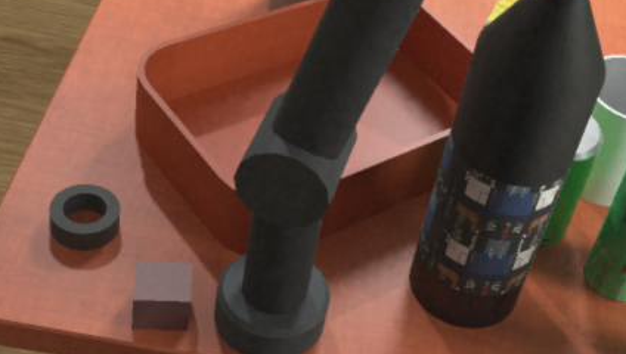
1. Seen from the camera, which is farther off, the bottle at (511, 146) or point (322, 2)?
It would be point (322, 2).
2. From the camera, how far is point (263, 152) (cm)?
Maybe 68.6 centimeters.
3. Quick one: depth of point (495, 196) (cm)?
It's 76.1 centimeters away.
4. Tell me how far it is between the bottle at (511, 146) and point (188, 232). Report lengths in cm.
Around 28.6 centimeters.
